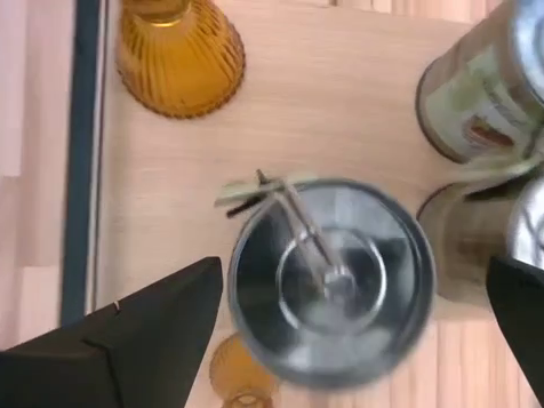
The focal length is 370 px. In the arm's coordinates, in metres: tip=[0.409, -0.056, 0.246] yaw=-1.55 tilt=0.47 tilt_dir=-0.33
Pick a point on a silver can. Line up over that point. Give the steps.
Silver can: pixel (334, 280)
Where the gripper would land: (339, 265)
Error right in the image ~ -0.001 m
Error up in the image ~ -0.005 m
Image right, in the arm's axes = (cos(yaw), sin(yaw)) = (cos(-1.55), sin(-1.55)) = (0.021, -1.000)
Image up, in the arm's axes = (-sin(yaw), cos(yaw)) = (1.000, 0.021)
Move = error right * image right + error up * image up = -0.001 * (0.021, -1.000) + (-0.005) * (1.000, 0.021) = (-0.005, 0.001) m
Target = tip + move = (0.409, -0.056) + (-0.005, 0.001) = (0.404, -0.055) m
Distance to move = sqrt((-0.005)**2 + 0.001**2) = 0.005 m
Lined up before the move (within 0.02 m)? 0.005 < 0.02, so yes
